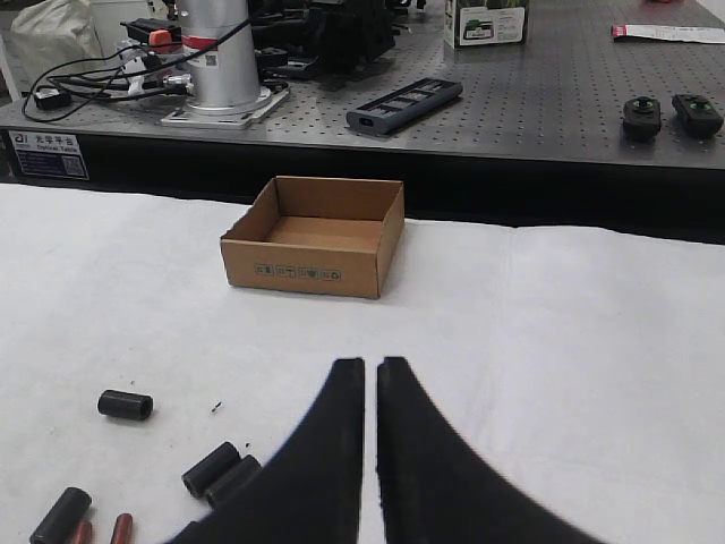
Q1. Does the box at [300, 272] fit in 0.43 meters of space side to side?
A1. yes

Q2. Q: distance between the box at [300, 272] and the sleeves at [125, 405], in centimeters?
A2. 18.1

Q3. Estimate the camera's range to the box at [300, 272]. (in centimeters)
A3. 51.2

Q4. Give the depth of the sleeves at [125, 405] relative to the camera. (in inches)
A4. 15.7

